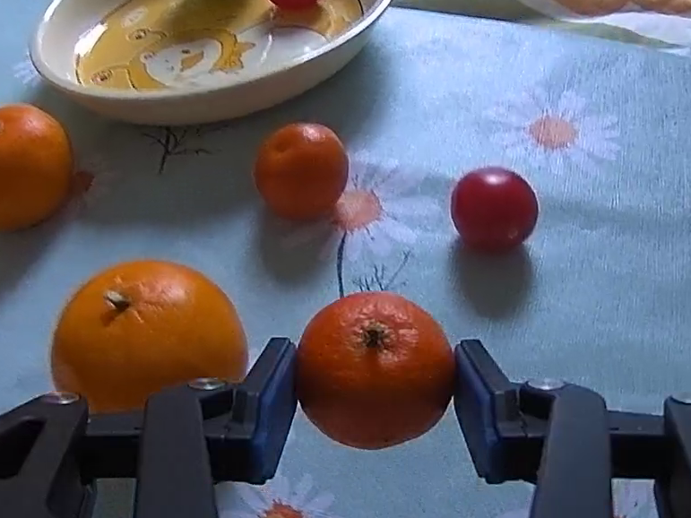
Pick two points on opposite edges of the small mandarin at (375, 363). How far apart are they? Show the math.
True size ~ 3.2 cm
Edges: (375, 291), (375, 449)
Size in pixels = 449 - 291 = 158 px
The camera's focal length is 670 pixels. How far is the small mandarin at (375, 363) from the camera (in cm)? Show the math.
Distance from the camera = focal length * true size / size in pixels = 670 * 3.2 / 158 = 13.6 cm
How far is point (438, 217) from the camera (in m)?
0.26
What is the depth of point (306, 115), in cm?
30.8
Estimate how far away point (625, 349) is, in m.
0.21
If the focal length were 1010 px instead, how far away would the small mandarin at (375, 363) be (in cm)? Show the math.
Distance from the camera = focal length * true size / size in pixels = 1010 * 3.2 / 158 = 20.5 cm
